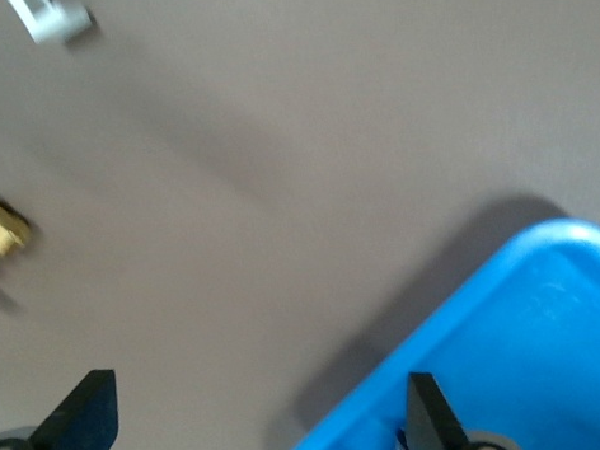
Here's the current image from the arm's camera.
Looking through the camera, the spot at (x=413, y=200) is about 29.4 cm away.
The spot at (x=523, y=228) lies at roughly 29.2 cm from the camera.
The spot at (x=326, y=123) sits 28.7 cm from the camera.
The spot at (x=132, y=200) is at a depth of 31.2 cm.
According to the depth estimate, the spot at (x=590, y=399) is 31.6 cm from the camera.
